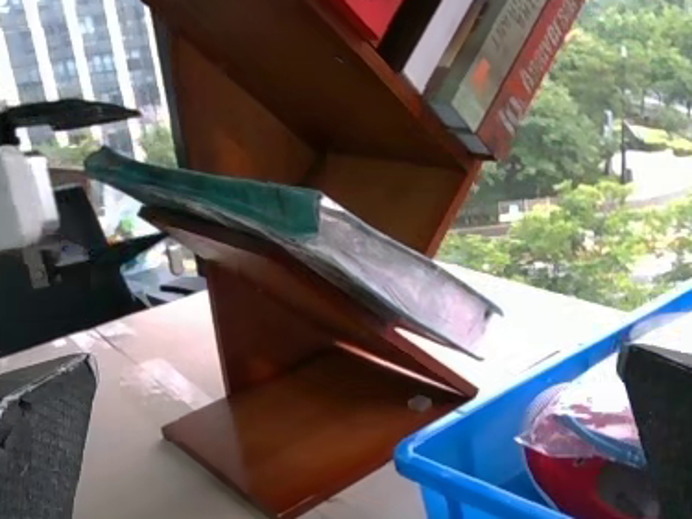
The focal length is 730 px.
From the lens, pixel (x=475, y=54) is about 17.7 inches away.
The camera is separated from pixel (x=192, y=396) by 24.5 inches.
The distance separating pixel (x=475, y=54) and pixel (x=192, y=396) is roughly 14.3 inches.
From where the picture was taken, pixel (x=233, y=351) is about 23.1 inches away.
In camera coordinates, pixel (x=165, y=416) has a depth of 23.3 inches.
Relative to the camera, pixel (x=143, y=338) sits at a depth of 30.1 inches.
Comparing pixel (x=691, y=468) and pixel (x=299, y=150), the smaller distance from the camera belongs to pixel (x=691, y=468).
